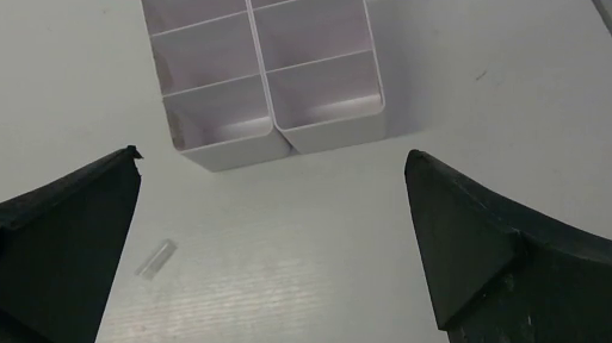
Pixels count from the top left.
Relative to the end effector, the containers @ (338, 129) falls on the right.
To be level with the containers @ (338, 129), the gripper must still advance sixteen centimetres.
